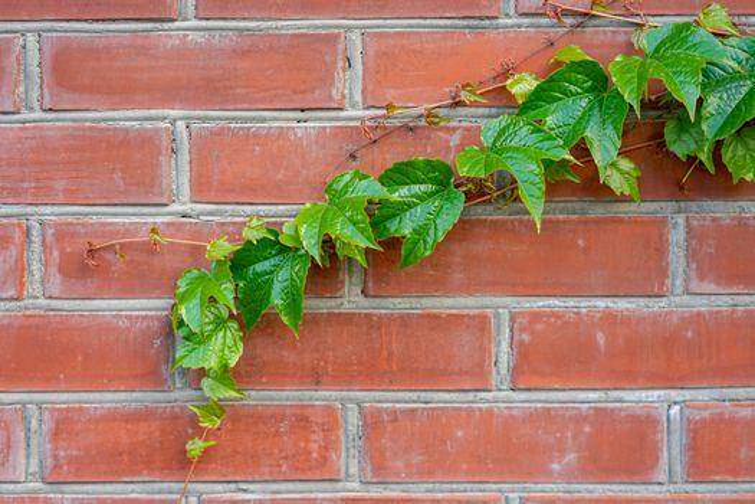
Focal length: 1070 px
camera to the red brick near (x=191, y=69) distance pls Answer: It's about 86.0 centimetres away.
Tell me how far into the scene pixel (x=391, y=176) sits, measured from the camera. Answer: I'd estimate 83.5 centimetres.
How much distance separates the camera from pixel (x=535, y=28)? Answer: Estimated at 85.8 centimetres.
